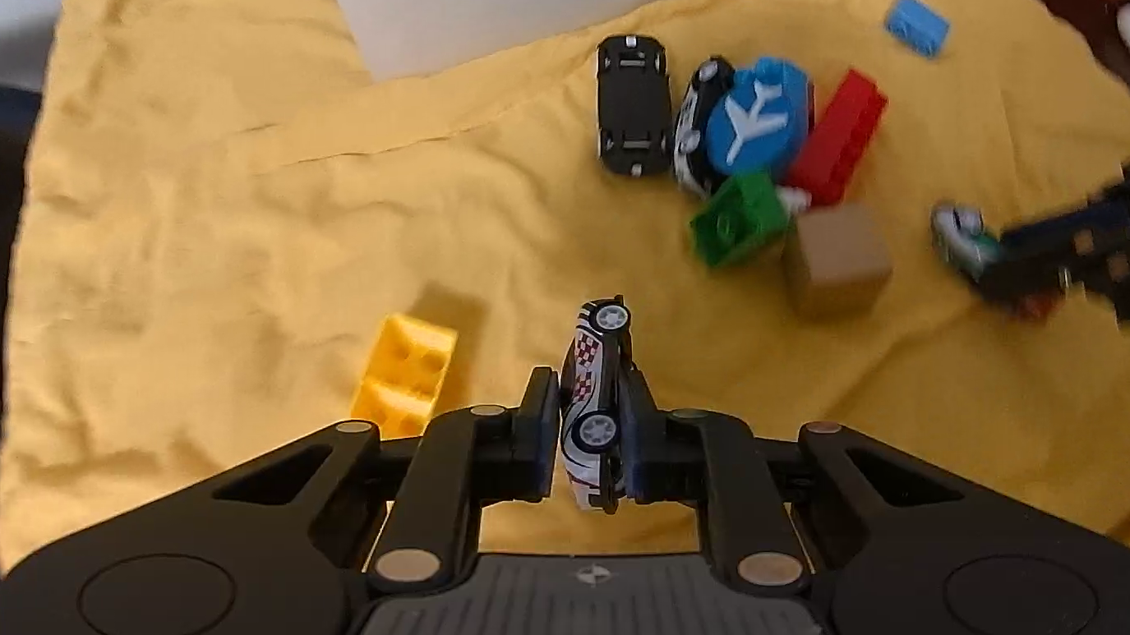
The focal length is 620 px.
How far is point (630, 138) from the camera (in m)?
0.237
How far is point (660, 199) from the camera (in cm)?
23.7
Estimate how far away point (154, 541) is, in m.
0.054
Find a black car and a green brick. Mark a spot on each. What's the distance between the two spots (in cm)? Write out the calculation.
Black car: pixel (634, 106), depth ~ 24.3 cm
Green brick: pixel (740, 217), depth ~ 20.3 cm
Gap across the image ~ 5.7 cm
Depth gap = 24.3 - 20.3 = 4.0 cm
Total distance = sqrt(gap across the image**2 + depth gap**2) = sqrt(5.7**2 + 4.0**2) = 7.0 cm
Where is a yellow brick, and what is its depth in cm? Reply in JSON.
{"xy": [407, 377], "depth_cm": 18.4}
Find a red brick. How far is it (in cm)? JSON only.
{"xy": [838, 139], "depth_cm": 22.3}
